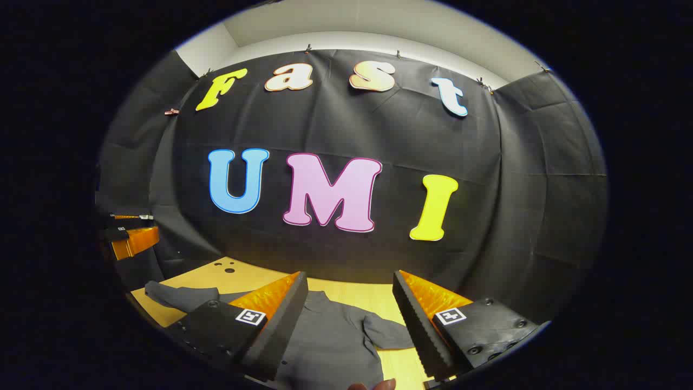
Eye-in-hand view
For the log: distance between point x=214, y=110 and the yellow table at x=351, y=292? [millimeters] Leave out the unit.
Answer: 1190
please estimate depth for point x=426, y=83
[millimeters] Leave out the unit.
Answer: 604
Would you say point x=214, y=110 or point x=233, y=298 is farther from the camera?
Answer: point x=214, y=110
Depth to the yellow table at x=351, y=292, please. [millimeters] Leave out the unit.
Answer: 650
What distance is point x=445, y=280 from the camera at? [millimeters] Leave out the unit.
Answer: 693
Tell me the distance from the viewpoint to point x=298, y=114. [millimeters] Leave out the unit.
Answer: 618
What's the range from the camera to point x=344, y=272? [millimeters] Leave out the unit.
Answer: 722
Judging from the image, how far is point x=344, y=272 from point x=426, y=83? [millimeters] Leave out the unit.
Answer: 1112
